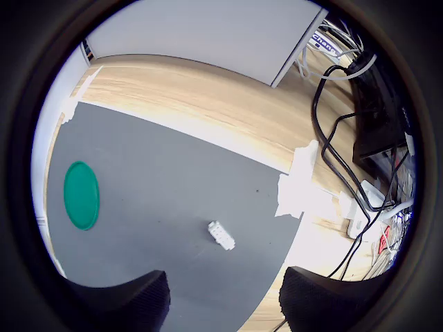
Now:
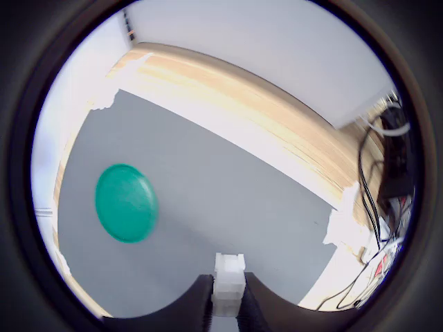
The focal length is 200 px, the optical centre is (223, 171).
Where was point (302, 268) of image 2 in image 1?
[257, 249]
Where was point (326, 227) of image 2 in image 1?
[278, 197]
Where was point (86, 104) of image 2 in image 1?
[58, 121]
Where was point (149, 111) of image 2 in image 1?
[95, 113]
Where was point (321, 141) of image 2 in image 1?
[254, 103]
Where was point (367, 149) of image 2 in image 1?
[327, 105]
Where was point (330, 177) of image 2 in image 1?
[272, 138]
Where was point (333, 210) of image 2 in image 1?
[281, 175]
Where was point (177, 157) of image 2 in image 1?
[112, 145]
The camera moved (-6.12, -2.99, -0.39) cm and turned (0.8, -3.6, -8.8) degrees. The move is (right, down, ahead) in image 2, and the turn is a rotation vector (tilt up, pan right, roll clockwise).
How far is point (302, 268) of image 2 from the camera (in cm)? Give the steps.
In image 1: (257, 249)
Lens distortion: too large to triangulate
Estimated depth ≈ 18.6 cm
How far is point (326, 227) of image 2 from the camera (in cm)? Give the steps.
In image 1: (278, 197)
Lens distortion: too large to triangulate
Estimated depth ≈ 19.5 cm
